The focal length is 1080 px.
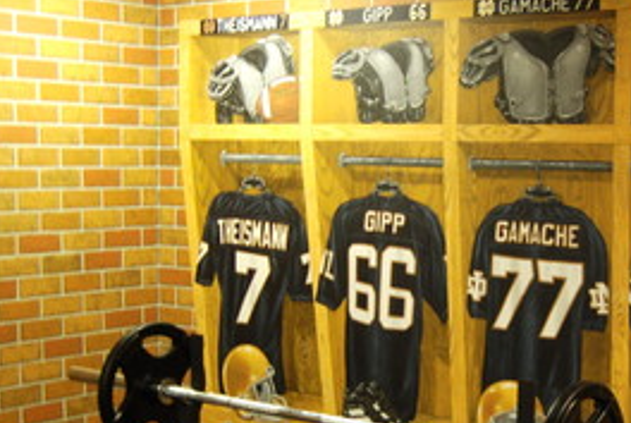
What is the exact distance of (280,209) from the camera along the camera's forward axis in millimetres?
4606

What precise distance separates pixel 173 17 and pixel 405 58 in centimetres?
132

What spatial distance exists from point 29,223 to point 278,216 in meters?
1.01

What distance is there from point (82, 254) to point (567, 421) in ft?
8.89

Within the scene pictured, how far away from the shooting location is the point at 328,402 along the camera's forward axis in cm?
440

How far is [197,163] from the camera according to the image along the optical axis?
483 cm

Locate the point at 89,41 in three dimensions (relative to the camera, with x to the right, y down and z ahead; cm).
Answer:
(-95, -72, 479)

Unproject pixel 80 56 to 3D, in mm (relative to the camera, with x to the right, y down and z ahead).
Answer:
(-983, -651, 4758)

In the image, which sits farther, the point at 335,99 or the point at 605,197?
the point at 335,99

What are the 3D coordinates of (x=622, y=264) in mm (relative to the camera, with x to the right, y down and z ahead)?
(1053, 179, 3618)

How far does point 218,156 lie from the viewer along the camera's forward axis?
4859mm

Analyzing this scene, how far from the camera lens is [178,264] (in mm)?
5025

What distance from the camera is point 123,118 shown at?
4923 mm

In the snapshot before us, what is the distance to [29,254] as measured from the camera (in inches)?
181

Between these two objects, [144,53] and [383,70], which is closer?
[383,70]

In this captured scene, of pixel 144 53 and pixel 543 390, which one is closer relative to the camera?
pixel 543 390

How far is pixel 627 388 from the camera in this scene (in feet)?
11.9

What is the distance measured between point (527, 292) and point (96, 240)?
1.97 meters

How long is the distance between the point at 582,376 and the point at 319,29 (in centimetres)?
174

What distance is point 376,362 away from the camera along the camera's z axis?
430 cm

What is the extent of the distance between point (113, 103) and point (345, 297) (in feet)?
4.53
